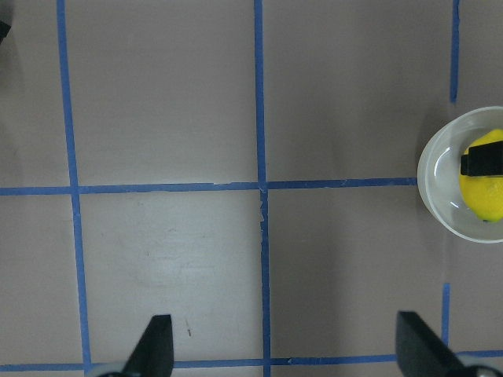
(1) Do I correct left or right to get aligned with the lemon?
Solution: right
(2) how far left or right do the fingers have to go to be in line with the bowl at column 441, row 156
In centimeters, please. Leave out the unit. Use signs: + is left.
Solution: -22.4
(3) If the end effector travels 23 centimeters straight along where it's pointed, does it stop short of the bowl? Write 1 for yes and 0 for no.
Solution: 1
(4) Going 30 centimeters along the direction the fingers point: short of the lemon still? Write 1 for yes and 0 for no.
Solution: 0
